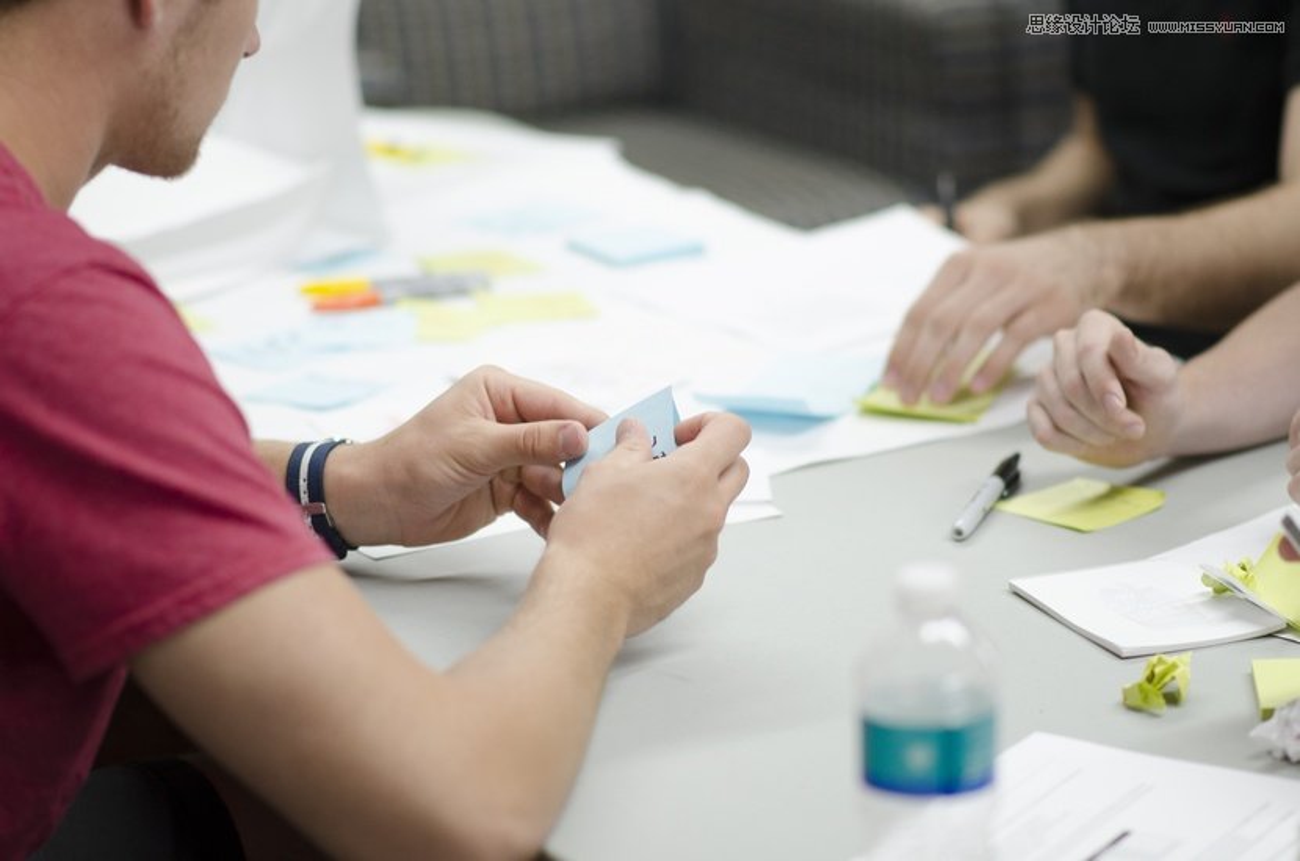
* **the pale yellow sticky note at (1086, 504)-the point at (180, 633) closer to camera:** point at (180, 633)
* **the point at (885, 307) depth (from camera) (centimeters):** 158
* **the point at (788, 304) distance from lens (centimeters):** 159
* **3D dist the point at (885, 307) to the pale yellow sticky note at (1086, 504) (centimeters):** 31
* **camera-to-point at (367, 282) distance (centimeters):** 165
